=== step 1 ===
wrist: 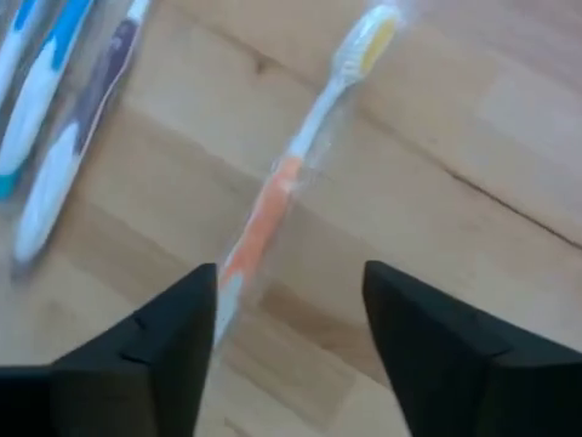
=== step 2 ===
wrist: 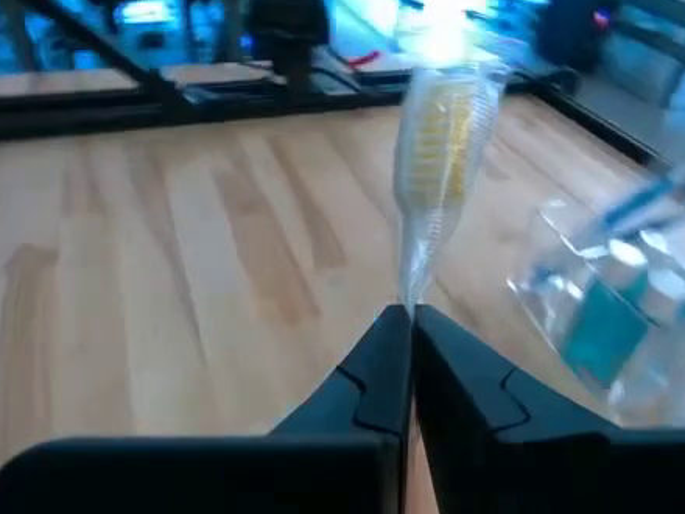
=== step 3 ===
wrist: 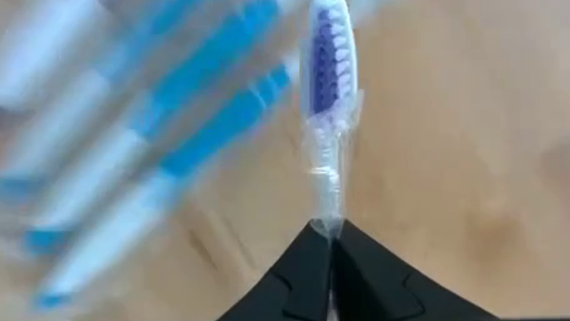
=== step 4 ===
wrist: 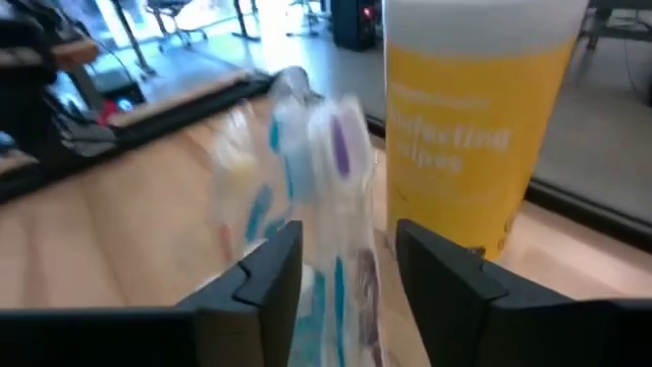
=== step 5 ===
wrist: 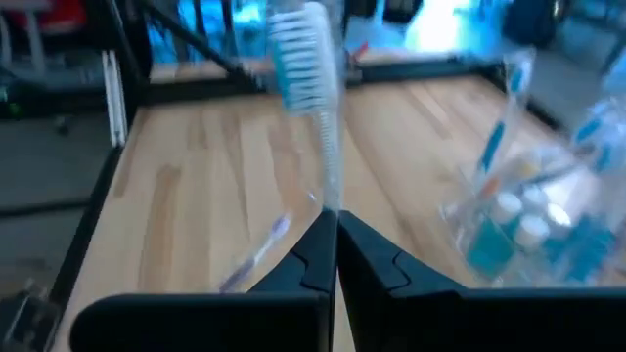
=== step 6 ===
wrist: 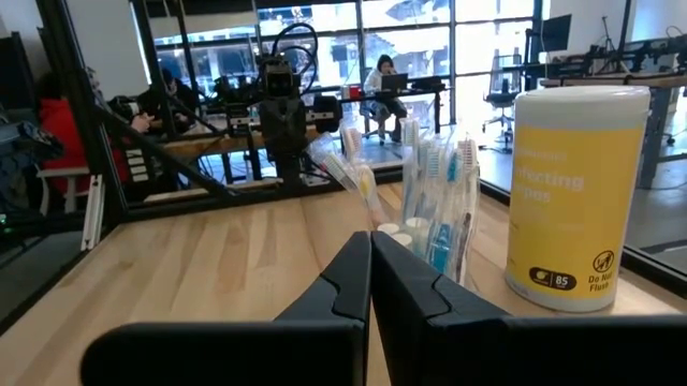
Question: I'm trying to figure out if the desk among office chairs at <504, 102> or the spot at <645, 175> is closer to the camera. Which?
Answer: The spot at <645, 175>.

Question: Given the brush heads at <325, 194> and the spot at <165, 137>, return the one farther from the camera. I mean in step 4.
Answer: The spot at <165, 137>.

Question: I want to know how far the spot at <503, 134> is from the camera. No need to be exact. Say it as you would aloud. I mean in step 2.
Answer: Sixty-one centimetres.

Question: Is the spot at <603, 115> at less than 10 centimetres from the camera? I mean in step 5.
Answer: No.

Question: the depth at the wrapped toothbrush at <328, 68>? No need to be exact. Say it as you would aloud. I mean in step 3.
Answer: Eleven centimetres.

